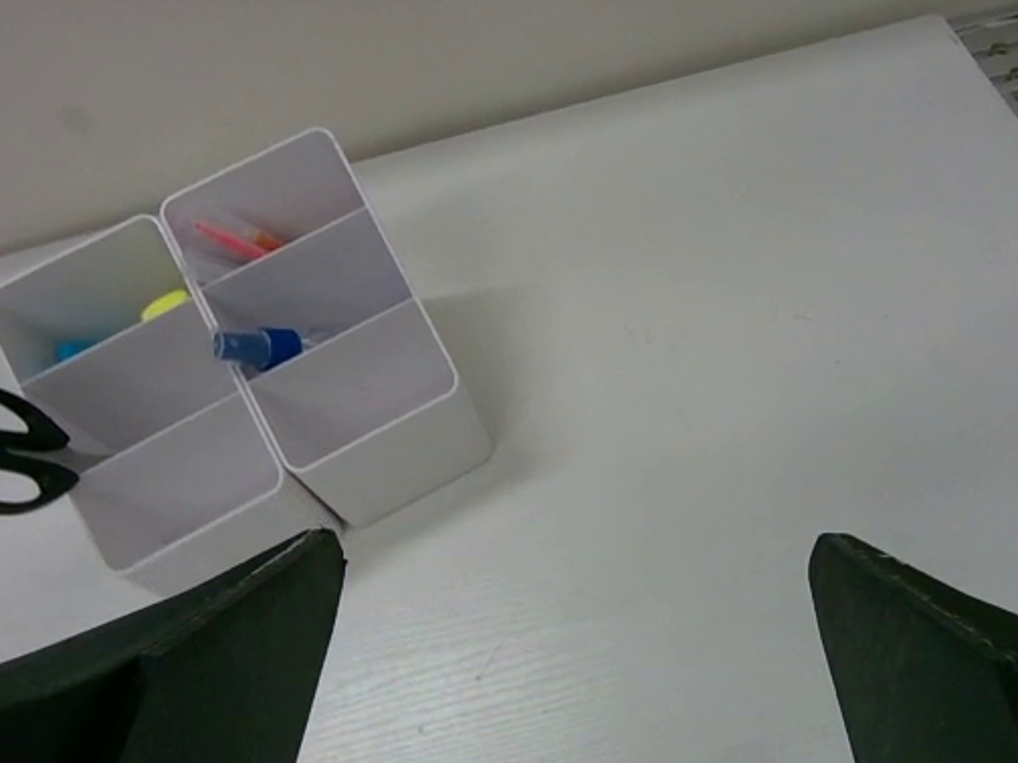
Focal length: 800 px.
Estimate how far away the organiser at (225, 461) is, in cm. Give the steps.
Physical size ≈ 18.6 cm
Edge pixels: (86, 451), (411, 289)
Size in pixels = √((411 - 86)² + (451 - 289)²) = 363 px
Distance from the camera = focal length · physical size / size in pixels = 800 · 18.6 / 363 = 41.0 cm
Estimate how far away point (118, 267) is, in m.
0.406
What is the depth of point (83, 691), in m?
0.076
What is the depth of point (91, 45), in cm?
50.4
